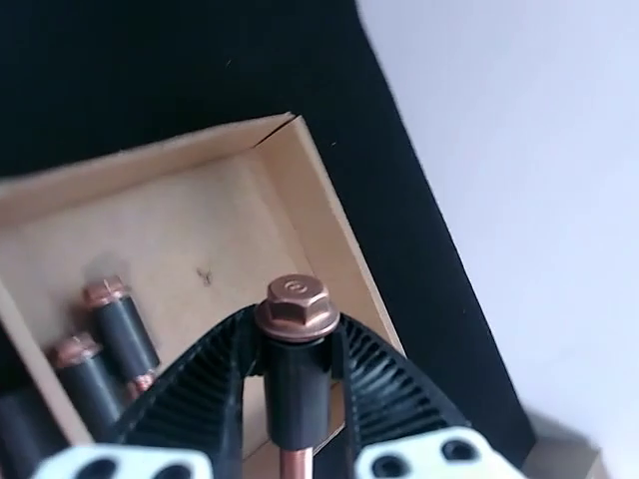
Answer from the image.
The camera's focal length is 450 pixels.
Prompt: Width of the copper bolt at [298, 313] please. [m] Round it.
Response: 0.02

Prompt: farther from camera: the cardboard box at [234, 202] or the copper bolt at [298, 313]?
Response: cardboard box

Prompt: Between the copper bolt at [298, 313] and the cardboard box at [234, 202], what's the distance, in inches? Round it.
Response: 6

